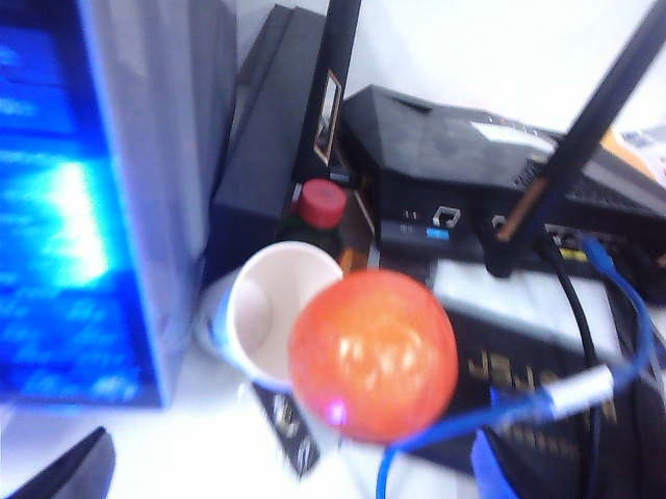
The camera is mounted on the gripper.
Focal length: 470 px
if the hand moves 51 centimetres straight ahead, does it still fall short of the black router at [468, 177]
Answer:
no
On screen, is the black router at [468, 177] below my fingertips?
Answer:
no
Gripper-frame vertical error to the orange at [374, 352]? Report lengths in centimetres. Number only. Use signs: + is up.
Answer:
-5.1
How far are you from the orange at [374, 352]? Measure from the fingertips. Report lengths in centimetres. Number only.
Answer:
9.3
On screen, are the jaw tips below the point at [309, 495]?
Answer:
no
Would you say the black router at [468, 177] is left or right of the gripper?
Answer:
right
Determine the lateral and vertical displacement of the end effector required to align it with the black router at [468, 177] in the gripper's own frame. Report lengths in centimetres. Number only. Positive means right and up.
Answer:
8.8, -4.0
